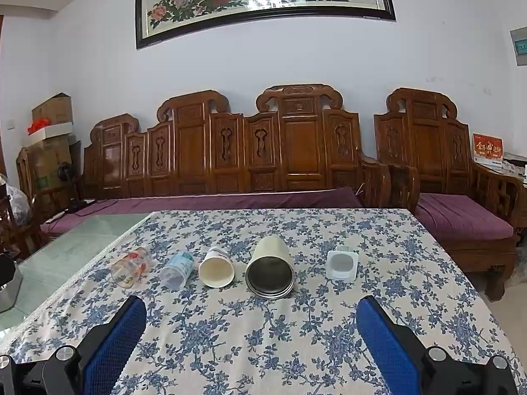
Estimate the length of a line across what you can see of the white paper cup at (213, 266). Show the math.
Physical span ≈ 7.1 cm
Edge pixels: (203, 260), (233, 277)
Apparent span = √((233 - 203)² + (277 - 260)²) = 34 px
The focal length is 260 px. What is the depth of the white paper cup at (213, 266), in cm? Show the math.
Depth = focal length · physical span / apparent span = 260 · 7.1 / 34 = 54.3 cm
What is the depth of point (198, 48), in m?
1.43
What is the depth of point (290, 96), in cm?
141.6
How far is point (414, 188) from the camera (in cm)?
86.0
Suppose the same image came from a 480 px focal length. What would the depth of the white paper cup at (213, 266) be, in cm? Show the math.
Depth = focal length · physical span / apparent span = 480 · 7.1 / 34 = 100.2 cm
